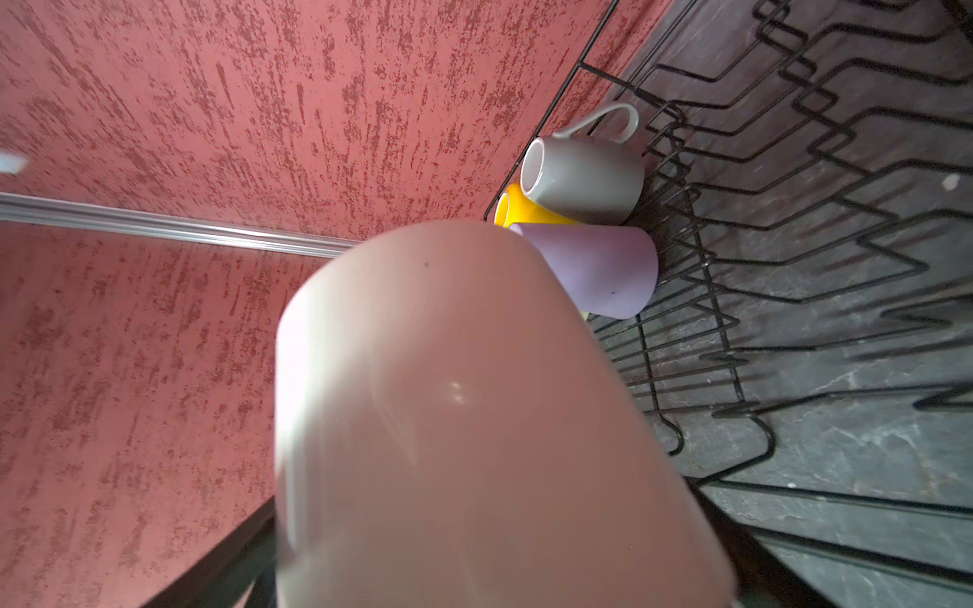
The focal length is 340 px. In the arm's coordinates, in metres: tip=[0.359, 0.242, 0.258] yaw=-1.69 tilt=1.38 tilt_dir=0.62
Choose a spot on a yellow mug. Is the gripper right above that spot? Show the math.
Yellow mug: at (518, 210)
Spot straight below the gripper: (970, 460)
Offset right in the image ≈ -0.210 m
Offset up in the image ≈ 0.234 m
Image right, in the arm's axes = (cos(yaw), sin(yaw)) = (cos(-1.69), sin(-1.69)) = (-0.119, -0.993)
Image up, in the arm's axes = (-sin(yaw), cos(yaw)) = (0.993, -0.119)
Move = offset right * image right + offset up * image up = -0.210 * (-0.119, -0.993) + 0.234 * (0.993, -0.119) = (0.257, 0.181) m
New position = tip + move = (0.359, 0.242) + (0.257, 0.181) = (0.616, 0.423) m
Length of the move = sqrt(0.257^2 + 0.181^2) = 0.314 m
Lined up (within 0.02 m)? 0.314 >= 0.02, so no
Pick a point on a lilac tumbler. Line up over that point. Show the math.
Lilac tumbler: at (603, 260)
Spot straight below the gripper: (970, 460)
Offset right in the image ≈ -0.125 m
Offset up in the image ≈ 0.141 m
Image right, in the arm's axes = (cos(yaw), sin(yaw)) = (cos(-1.69), sin(-1.69)) = (-0.119, -0.993)
Image up, in the arm's axes = (-sin(yaw), cos(yaw)) = (0.993, -0.119)
Move = offset right * image right + offset up * image up = -0.125 * (-0.119, -0.993) + 0.141 * (0.993, -0.119) = (0.155, 0.107) m
New position = tip + move = (0.359, 0.242) + (0.155, 0.107) = (0.514, 0.349) m
Length of the move = sqrt(0.155^2 + 0.107^2) = 0.188 m
Lined up before moving (within 0.02 m)? 0.188 >= 0.02, so no
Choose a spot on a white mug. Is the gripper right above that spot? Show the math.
White mug: at (583, 176)
Spot straight below the gripper: (970, 460)
Offset right in the image ≈ -0.125 m
Offset up in the image ≈ 0.221 m
Image right, in the arm's axes = (cos(yaw), sin(yaw)) = (cos(-1.69), sin(-1.69)) = (-0.119, -0.993)
Image up, in the arm's axes = (-sin(yaw), cos(yaw)) = (0.993, -0.119)
Move = offset right * image right + offset up * image up = -0.125 * (-0.119, -0.993) + 0.221 * (0.993, -0.119) = (0.234, 0.098) m
New position = tip + move = (0.359, 0.242) + (0.234, 0.098) = (0.593, 0.340) m
Length of the move = sqrt(0.234^2 + 0.098^2) = 0.254 m
Lined up (within 0.02 m)? 0.254 >= 0.02, so no
